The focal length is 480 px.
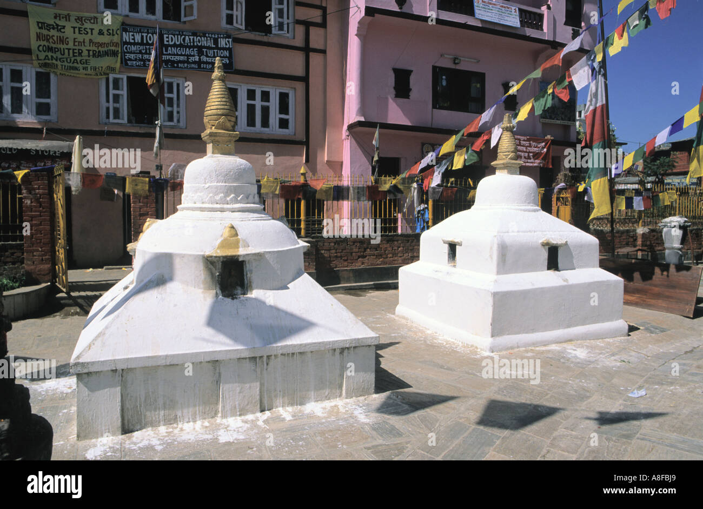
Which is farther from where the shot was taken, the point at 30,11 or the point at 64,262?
the point at 30,11

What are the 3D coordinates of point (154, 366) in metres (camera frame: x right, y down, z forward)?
(-1.62, 0.92, 3.96)

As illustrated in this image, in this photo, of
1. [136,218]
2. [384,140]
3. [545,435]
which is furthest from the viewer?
[384,140]

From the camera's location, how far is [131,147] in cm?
1340

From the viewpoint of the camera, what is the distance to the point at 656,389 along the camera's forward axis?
5223 mm

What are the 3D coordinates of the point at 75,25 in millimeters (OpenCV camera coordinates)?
(-7338, -6099, 12828)

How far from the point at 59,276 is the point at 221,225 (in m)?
6.22

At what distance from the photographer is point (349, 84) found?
50.1 feet

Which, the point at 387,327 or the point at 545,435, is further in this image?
the point at 387,327

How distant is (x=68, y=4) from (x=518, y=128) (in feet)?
47.6

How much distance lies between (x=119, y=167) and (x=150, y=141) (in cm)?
116

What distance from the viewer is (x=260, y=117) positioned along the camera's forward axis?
15.0m

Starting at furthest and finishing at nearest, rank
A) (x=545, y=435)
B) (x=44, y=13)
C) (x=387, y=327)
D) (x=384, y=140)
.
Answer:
(x=384, y=140), (x=44, y=13), (x=387, y=327), (x=545, y=435)

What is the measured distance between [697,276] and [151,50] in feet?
46.4

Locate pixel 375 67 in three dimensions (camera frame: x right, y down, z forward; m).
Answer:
(0.75, -5.98, 15.41)

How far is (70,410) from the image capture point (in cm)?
440

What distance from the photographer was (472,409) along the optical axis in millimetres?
4617

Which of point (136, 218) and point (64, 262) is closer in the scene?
point (64, 262)

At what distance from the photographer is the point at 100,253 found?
44.2 feet

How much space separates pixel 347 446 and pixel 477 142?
8.59 meters

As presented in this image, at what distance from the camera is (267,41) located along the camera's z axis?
14.8 metres

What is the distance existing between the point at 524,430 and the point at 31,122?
13.8 meters

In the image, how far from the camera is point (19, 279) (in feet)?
29.4
